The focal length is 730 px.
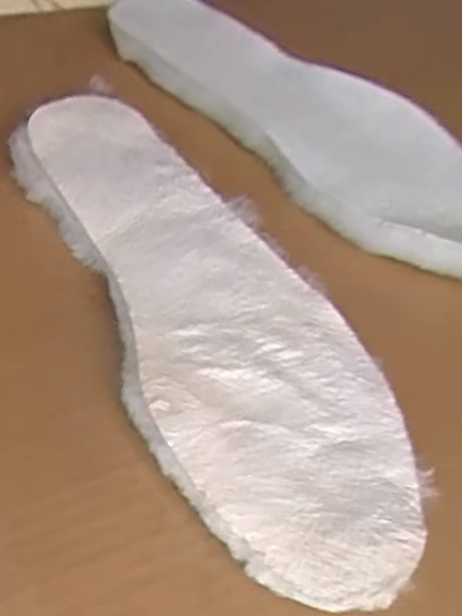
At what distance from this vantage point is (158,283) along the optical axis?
1.050 ft

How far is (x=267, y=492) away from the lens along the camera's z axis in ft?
0.860

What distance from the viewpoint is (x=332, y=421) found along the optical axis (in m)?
0.287

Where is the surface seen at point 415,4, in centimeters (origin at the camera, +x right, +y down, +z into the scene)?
(15.5, -25.4, 63.2)

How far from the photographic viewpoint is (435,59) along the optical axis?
28.30 inches

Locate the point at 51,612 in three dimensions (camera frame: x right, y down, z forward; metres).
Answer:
(-0.061, 0.103, 0.243)

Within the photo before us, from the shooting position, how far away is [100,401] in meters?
0.297

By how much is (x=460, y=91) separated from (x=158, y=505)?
2.157 ft

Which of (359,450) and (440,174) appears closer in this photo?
(359,450)

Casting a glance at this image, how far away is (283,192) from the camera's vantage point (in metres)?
0.403

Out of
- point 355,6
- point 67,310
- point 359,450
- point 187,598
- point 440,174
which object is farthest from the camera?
point 355,6

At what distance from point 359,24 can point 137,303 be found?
0.476 metres

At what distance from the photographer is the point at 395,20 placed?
658mm

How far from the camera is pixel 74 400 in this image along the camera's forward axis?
0.298 metres

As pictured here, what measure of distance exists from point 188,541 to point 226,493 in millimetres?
25

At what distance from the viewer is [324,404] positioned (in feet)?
0.959

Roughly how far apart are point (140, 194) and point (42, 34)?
0.570ft

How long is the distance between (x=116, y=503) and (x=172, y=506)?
21mm

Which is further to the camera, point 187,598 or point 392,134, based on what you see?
point 392,134

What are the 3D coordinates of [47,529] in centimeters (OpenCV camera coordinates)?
(-6.7, 8.1, 26.3)

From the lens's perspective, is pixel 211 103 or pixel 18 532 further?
pixel 211 103

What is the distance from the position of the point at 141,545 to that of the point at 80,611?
31 millimetres

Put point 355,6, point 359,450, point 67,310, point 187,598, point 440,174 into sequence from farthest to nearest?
point 355,6
point 440,174
point 67,310
point 359,450
point 187,598
